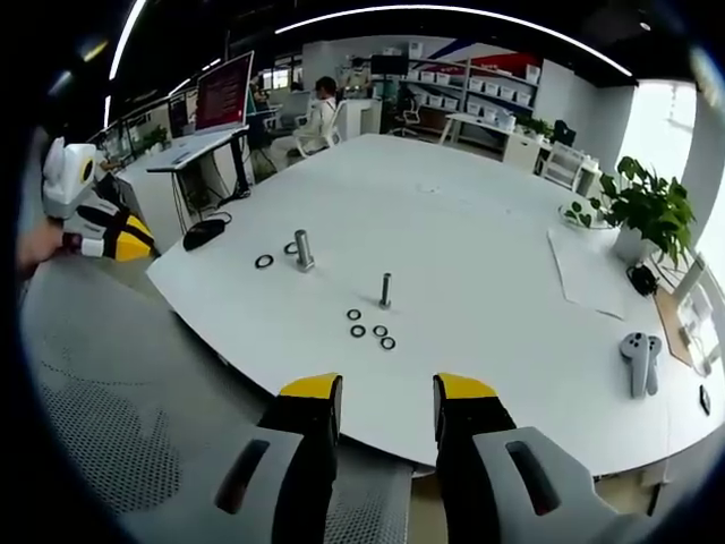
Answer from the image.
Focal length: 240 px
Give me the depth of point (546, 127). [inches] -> 87.0
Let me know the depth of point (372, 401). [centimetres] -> 23.5
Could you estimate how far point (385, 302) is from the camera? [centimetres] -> 32.6
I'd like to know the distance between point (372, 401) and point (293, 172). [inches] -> 27.6
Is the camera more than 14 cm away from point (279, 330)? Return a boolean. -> True
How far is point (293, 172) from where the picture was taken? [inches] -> 27.3
